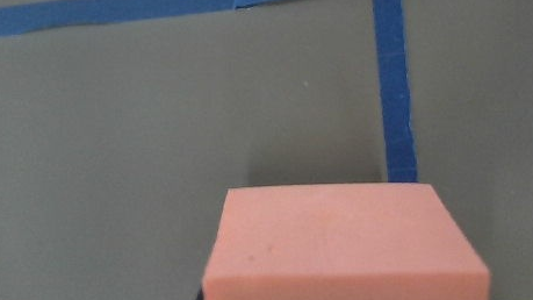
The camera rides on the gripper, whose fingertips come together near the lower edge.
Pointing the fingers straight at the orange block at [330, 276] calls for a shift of 4 mm to the left and 24 mm up.
